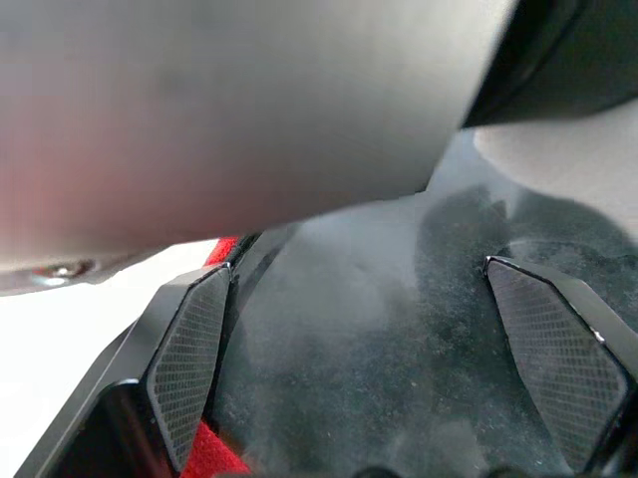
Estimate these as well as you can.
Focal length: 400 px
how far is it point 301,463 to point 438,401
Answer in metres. 0.035 m.
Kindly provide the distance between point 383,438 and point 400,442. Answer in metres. 0.004 m.
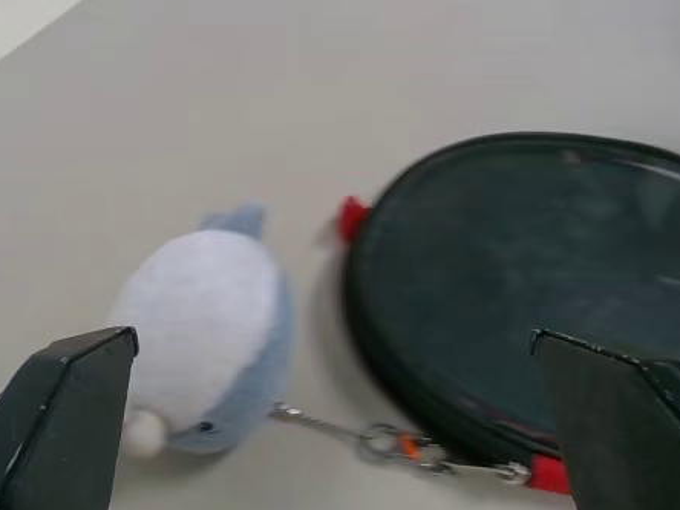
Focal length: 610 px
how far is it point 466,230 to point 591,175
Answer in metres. 0.072 m.
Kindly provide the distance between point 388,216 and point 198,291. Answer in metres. 0.119 m.
